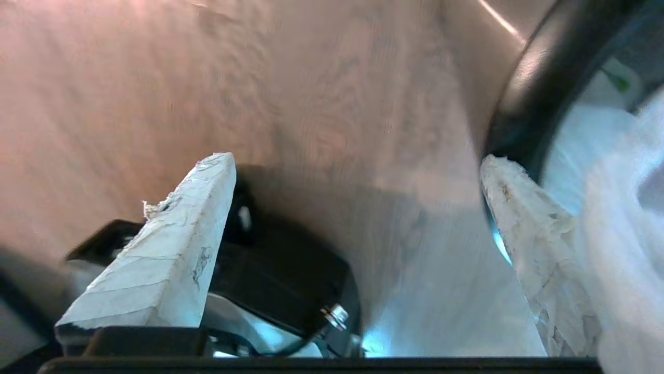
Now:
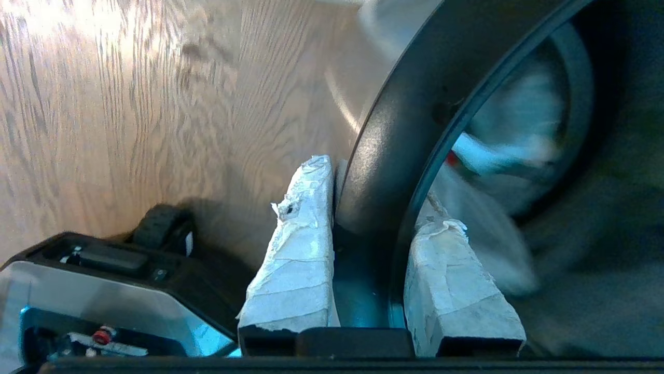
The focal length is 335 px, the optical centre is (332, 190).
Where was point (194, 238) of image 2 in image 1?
[251, 211]
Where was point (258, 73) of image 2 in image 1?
[298, 1]
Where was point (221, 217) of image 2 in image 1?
[277, 185]
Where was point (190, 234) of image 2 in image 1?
[243, 207]
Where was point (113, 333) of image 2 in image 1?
hidden
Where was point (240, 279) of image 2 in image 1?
[304, 257]
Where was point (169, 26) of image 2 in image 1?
out of view
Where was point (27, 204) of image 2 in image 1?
[89, 177]
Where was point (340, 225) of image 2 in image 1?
moved
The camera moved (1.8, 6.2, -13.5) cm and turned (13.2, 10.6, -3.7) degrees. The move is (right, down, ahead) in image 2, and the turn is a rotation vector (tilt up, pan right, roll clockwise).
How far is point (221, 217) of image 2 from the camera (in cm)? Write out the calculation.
Same point in image 1: (277, 185)
Lens distortion: small
With the camera's turn undone = (277, 185) rotated by (-13.2, -10.6, 3.7) degrees = (206, 259)
Shift in y = 259 - 217 = 42 px
Pixels from centre = 259 - 190 = 69 px
Depth = (focal length × move down - pixels from centre × move ahead) / shift = (335 × 6.2 - 69 × (-13.5)) / 42 = (2077 - (-931.5)) / 42 = 3008.5 / 42 = 71.6 cm
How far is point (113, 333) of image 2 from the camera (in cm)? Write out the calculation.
Same point in image 1: hidden, so can't triangulate
Estimated depth ≈ 52.3 cm
